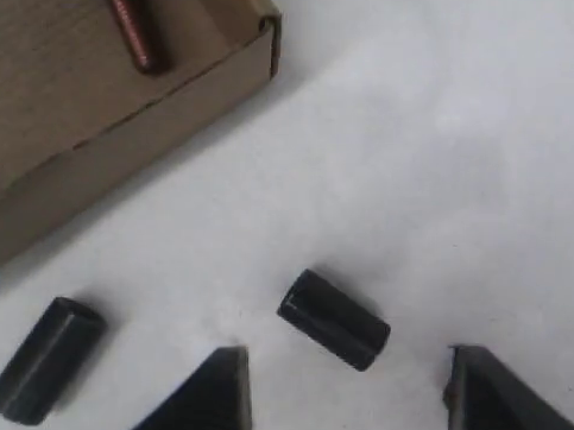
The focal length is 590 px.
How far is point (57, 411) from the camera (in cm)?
18.5
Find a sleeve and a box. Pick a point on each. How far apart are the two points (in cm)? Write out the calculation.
Sleeve: pixel (333, 320), depth ≈ 18.1 cm
Box: pixel (109, 159), depth ≈ 15.6 cm
Difference in the image plane ≈ 7.5 cm
Depth difference = 18.1 - 15.6 = 2.5 cm
Distance = √(difference in the image plane² + depth difference²) = √(7.5² + 2.5²) = 7.9 cm
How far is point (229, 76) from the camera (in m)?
0.16
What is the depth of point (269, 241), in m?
0.20
